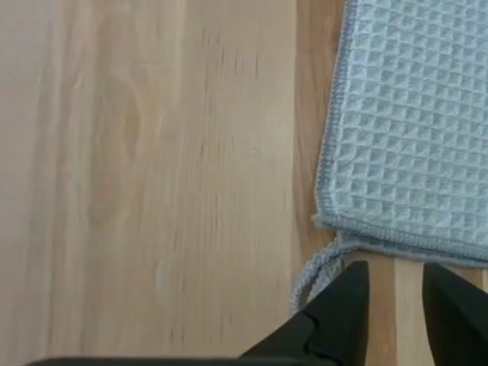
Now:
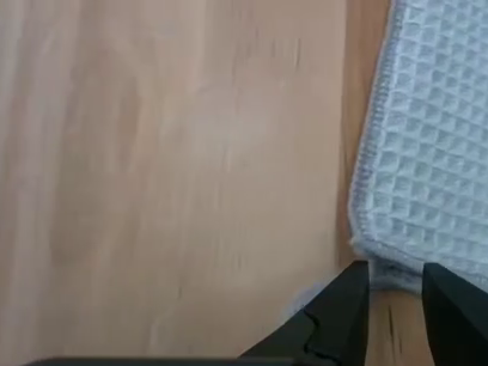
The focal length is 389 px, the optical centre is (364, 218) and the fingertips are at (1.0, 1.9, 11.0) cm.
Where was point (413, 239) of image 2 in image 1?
[372, 211]
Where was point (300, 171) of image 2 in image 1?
[261, 158]
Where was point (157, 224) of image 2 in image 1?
[156, 202]
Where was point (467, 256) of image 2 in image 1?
[423, 222]
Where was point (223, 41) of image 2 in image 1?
[196, 65]
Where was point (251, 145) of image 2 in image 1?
[222, 141]
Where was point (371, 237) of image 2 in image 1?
[333, 212]
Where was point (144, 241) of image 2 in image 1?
[147, 215]
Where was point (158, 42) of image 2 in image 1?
[149, 71]
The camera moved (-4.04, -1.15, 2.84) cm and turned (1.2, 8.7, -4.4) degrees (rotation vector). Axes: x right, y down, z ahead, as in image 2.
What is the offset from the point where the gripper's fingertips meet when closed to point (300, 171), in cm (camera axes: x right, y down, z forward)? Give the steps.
Same point in image 1: (261, 158)
Lens distortion: small
With the camera's turn undone = (261, 158) rotated by (-1.2, -8.7, 4.4) degrees = (200, 153)
Disparity in x = 200 - 300 = -100 px
Pixels from centre = 200 - 364 = -164 px
Depth = (focal length × move right - pixels from centre × move ahead) / disparity = (389 × (-4.04) - (-164) × 2.84) / (-100) = (-1571.56 - (-465.76)) / (-100) = -1105.8 / (-100) = 11.1 cm
Right of the camera = (x - centre x) × depth / focal length = (300 - 364) × 11.1 / 389 = -1.8 cm
Down from the camera = (y - centre y) × depth / focal length = (171 - 218) × 11.1 / 389 = -1.3 cm
From the fingertips = (right, down, depth) - fingertips = (-1.8, -1.3, 11.1) - (1.0, 1.9, 11.0) = (-2.8, -3.2, 0.1) cm
Would closing now pinch that exact spot? no
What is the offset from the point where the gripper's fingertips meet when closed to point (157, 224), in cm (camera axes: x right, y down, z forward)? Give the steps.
Same point in image 1: (156, 202)
Lens distortion: small
With the camera's turn undone = (156, 202) rotated by (-1.2, -8.7, 4.4) degrees = (75, 189)
Disparity in x = 75 - 157 = -82 px
Pixels from centre = 75 - 364 = -289 px
Depth = (focal length × move right - pixels from centre × move ahead) / disparity = (389 × (-4.04) - (-289) × 2.84) / (-82) = (-1571.56 - (-820.76)) / (-82) = -750.8 / (-82) = 9.2 cm
Right of the camera = (x - centre x) × depth / focal length = (157 - 364) × 9.2 / 389 = -4.9 cm
Down from the camera = (y - centre y) × depth / focal length = (224 - 218) × 9.2 / 389 = 0.1 cm
From the fingertips = (right, down, depth) - fingertips = (-4.9, 0.1, 9.2) - (1.0, 1.9, 11.0) = (-5.9, -1.8, -1.8) cm
Would closing now pinch that exact spot? no
